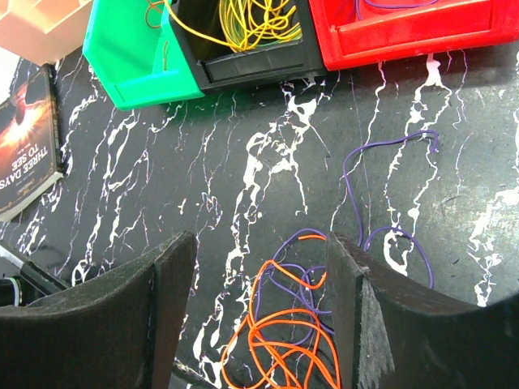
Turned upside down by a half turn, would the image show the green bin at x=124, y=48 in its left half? no
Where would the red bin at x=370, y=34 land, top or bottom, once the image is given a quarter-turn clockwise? bottom
